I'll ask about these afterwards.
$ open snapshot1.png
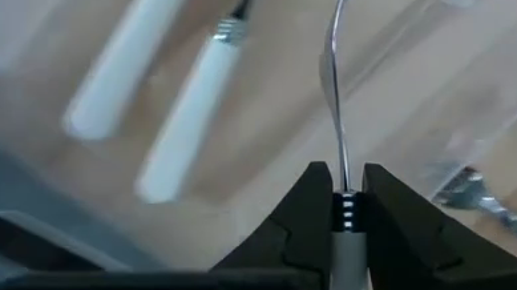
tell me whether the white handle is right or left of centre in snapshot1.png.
left
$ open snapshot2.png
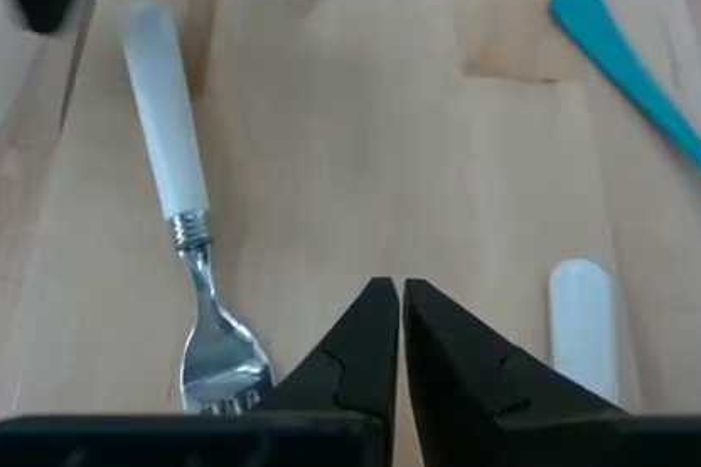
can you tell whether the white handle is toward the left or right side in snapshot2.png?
left
